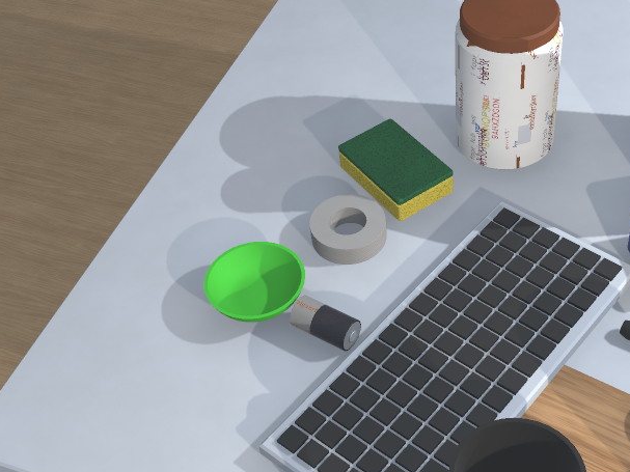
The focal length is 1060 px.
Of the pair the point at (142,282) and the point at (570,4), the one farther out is the point at (570,4).
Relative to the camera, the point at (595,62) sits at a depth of 1027 mm.
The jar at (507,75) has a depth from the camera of 854 mm.
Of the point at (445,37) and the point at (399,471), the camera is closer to the point at (399,471).
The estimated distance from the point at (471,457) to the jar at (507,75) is 335 mm.
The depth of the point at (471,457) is 664 mm.
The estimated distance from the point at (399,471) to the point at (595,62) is 498 mm.
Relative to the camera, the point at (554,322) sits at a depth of 796 mm.
